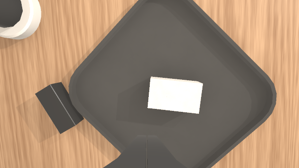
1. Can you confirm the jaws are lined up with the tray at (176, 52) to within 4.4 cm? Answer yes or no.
no
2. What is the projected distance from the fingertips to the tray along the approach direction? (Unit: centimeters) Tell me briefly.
Estimated 14.6 cm.
